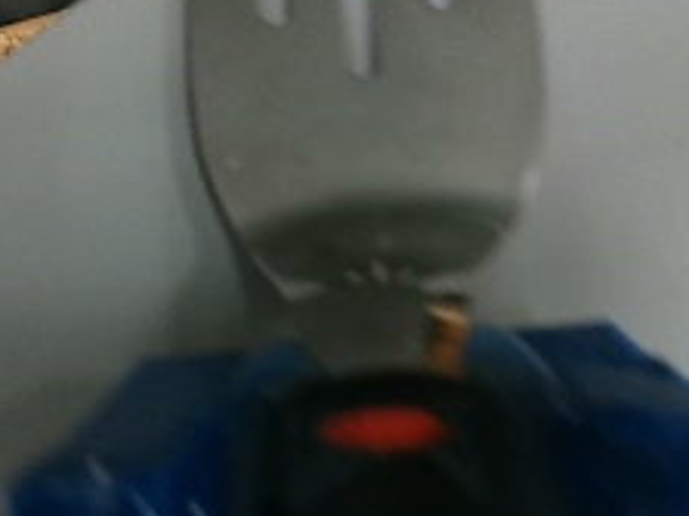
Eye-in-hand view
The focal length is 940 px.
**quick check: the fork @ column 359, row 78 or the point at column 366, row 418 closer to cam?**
The point at column 366, row 418 is closer to the camera.

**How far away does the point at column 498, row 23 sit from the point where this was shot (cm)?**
The camera is 12 cm from the point at column 498, row 23.

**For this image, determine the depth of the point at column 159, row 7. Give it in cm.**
About 12 cm from the camera.

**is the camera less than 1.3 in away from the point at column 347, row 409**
No

